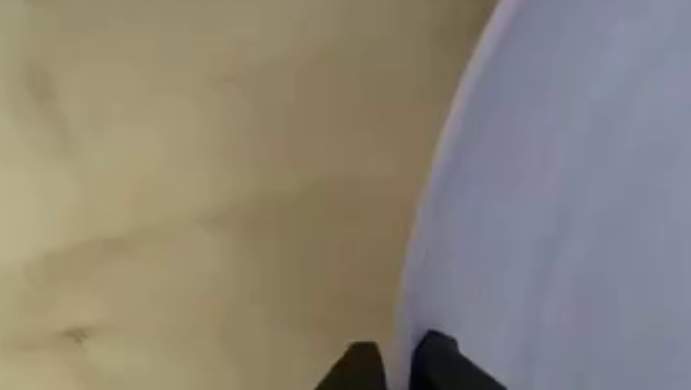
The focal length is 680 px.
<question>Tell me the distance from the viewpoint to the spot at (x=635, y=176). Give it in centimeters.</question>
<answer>About 12.0 cm.</answer>
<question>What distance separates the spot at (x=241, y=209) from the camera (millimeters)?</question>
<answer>Estimated at 124 mm.</answer>
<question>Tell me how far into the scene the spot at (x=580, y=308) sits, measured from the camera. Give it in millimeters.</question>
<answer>120 mm.</answer>
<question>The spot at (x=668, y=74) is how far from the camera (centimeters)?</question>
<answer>It's 11.7 cm away.</answer>
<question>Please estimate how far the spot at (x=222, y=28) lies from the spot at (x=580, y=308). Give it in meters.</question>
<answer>~0.080 m</answer>
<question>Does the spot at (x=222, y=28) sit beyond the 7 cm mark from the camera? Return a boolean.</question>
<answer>true</answer>
